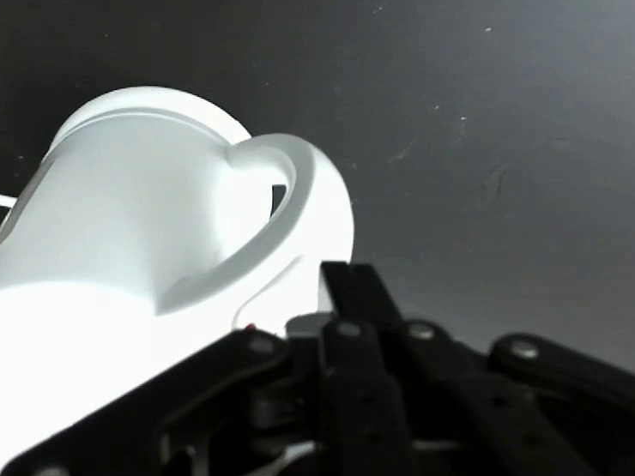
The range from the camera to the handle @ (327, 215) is 9.1in.
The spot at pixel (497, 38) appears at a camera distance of 13.2in.
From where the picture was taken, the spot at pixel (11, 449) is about 9.1in away.
